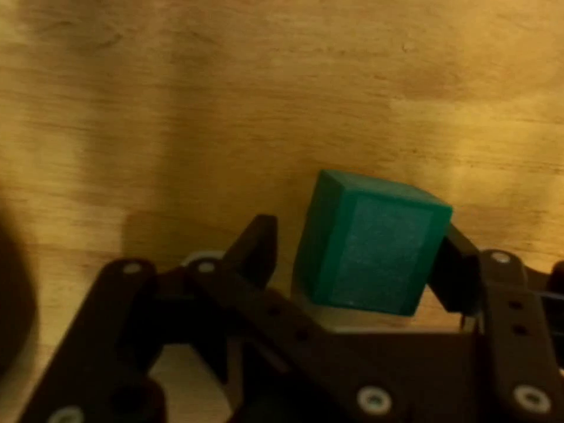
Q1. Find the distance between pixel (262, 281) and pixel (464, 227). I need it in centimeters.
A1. Roughly 8.7 cm.

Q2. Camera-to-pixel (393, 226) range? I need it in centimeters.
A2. Roughly 13.8 cm from the viewpoint.

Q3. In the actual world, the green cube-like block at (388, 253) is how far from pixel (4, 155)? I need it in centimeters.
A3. ~13.7 cm

